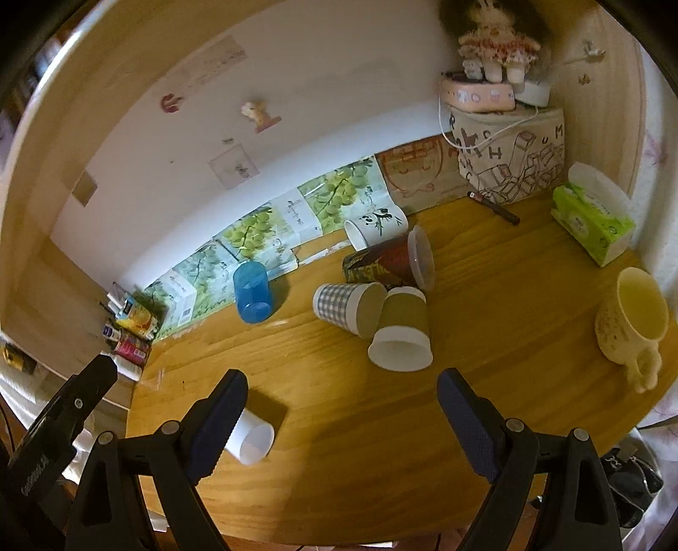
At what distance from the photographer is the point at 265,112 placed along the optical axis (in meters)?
0.335

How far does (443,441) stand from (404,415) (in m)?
0.056

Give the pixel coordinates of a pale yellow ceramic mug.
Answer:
(632, 322)

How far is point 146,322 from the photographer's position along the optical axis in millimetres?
563

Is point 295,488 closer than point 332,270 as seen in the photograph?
Yes

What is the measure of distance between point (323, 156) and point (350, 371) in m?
0.361

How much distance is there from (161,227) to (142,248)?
89mm

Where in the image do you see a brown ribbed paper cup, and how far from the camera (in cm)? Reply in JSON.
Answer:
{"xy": [403, 331], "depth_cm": 26.1}

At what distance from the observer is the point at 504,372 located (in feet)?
0.820

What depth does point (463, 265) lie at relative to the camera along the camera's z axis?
0.349m

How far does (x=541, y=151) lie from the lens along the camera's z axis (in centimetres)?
28.5

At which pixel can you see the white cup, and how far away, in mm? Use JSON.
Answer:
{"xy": [250, 439], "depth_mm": 277}

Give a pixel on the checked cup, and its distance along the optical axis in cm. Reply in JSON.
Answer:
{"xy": [348, 303], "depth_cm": 31.0}

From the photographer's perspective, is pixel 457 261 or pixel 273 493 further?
pixel 457 261

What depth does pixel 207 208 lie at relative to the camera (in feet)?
1.472

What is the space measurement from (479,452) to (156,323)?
77.5cm

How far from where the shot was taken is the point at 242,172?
0.411 meters

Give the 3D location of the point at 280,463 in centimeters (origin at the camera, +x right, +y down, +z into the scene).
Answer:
(-8.3, 21.8, 29.1)

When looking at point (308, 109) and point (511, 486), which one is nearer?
point (511, 486)

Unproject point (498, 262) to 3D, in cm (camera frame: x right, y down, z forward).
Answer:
(22.5, -5.3, 32.8)

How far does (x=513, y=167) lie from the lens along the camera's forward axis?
31.5cm
